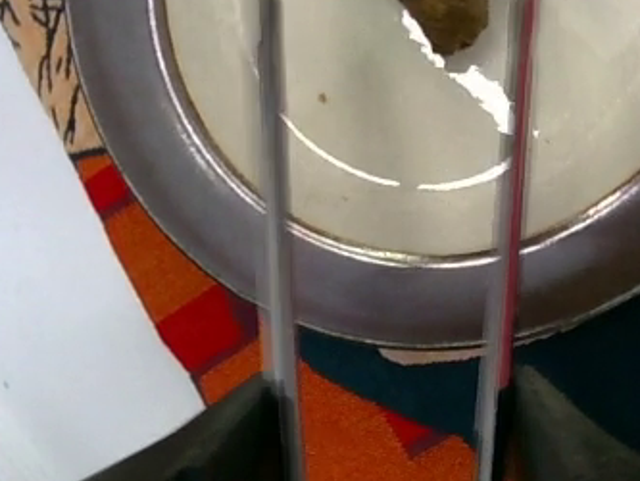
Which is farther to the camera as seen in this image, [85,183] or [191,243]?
[85,183]

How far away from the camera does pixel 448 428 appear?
0.757ft

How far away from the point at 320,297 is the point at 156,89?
8.1cm

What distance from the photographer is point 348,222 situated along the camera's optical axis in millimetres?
233

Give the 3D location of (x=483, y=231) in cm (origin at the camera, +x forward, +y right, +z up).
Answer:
(21.8, 4.8, 0.3)

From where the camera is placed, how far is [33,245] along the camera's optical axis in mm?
286

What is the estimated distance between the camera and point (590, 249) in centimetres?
20.1

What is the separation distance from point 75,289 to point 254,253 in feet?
0.275

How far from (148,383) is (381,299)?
0.098 m

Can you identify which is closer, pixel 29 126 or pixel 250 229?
pixel 250 229

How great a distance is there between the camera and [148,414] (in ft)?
0.890

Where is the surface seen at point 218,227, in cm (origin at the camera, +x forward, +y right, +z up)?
(23.4, -3.0, 0.4)

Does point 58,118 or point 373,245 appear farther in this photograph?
point 58,118

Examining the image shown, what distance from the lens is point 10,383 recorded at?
0.289m

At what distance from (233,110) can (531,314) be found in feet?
0.366

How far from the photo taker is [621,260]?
0.196 meters

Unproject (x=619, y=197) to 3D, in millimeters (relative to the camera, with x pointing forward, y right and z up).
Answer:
(201, 82, 12)

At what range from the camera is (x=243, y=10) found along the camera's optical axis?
24.6 centimetres

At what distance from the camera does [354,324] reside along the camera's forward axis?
0.220 metres

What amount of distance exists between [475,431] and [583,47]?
11.9 centimetres

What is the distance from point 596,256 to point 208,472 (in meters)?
0.139
